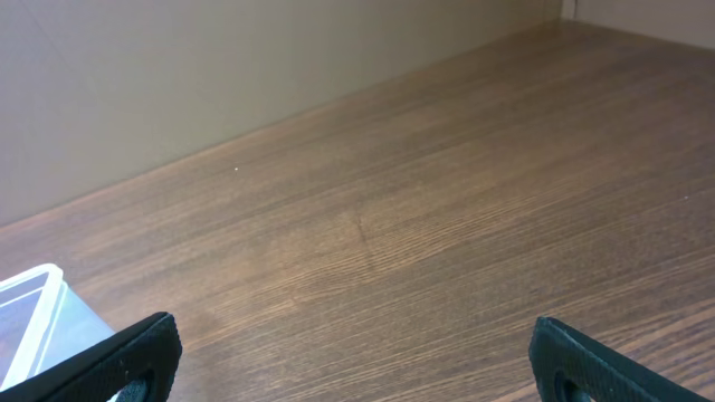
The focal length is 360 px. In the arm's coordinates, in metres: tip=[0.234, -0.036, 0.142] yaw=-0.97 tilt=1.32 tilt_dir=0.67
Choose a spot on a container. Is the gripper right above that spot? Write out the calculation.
Container: pixel (53, 327)
Where the gripper would land: below the picture
Gap right in the picture ≈ -0.213 m
Gap up in the picture ≈ 0.068 m
Picture right, in the arm's axes = (cos(yaw), sin(yaw)) = (cos(-0.97), sin(-0.97)) = (0.565, -0.825)
Picture up, in the arm's axes = (-sin(yaw), cos(yaw)) = (0.825, 0.565)
Move = gap right * picture right + gap up * picture up = -0.213 * (0.565, -0.825) + 0.068 * (0.825, 0.565) = (-0.064, 0.214) m
Target = tip + move = (0.234, -0.036) + (-0.064, 0.214) = (0.170, 0.178) m
Length of the move = sqrt((-0.064)^2 + 0.214^2) = 0.223 m
Lined up (within 0.02 m)? 0.223 >= 0.02, so no
